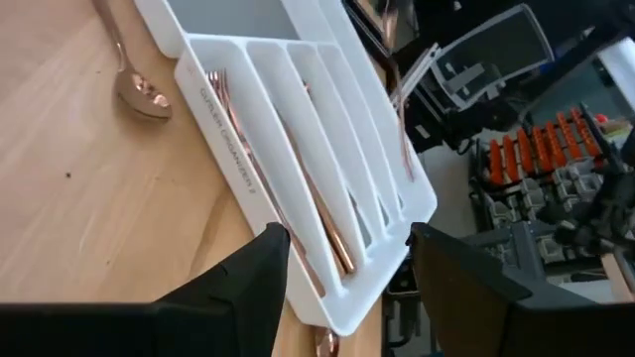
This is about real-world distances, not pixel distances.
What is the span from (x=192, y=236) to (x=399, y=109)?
45.7 centimetres

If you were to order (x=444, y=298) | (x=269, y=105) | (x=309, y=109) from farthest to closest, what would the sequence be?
(x=309, y=109)
(x=269, y=105)
(x=444, y=298)

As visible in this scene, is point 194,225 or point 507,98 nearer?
point 194,225

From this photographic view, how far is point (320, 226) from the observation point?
29.5 centimetres

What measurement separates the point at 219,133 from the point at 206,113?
1.9 cm

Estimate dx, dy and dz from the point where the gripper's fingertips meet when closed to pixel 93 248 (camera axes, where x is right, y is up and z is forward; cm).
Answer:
(-14.4, -2.1, 7.9)

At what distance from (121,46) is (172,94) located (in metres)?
0.05

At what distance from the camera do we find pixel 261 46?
0.31 metres

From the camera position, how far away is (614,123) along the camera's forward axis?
289.8cm

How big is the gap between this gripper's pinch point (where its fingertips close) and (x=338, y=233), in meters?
0.24

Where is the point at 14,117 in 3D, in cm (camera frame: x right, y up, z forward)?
(-17.6, 3.7, 18.3)

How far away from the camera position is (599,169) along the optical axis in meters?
2.67

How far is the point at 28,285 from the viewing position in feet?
0.54

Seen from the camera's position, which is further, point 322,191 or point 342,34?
point 342,34

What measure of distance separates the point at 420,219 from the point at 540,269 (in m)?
1.45

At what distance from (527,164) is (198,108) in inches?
144.54

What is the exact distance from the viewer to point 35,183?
0.589ft

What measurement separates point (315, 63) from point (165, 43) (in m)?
0.17

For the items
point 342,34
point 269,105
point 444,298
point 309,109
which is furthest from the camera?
point 342,34

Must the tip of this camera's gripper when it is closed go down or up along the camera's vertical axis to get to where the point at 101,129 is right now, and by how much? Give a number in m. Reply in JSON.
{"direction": "up", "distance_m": 0.054}

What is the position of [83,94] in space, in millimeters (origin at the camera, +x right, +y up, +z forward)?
(-159, 59, 214)

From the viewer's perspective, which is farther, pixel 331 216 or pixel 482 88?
pixel 482 88

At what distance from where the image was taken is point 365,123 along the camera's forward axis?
1.411 feet

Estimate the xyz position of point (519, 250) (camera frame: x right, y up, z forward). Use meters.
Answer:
(1.006, -0.347, 1.609)

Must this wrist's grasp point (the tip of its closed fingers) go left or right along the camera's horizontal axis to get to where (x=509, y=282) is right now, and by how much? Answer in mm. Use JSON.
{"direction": "right", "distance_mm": 28}

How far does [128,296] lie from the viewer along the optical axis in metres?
0.19

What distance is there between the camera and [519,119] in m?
0.67
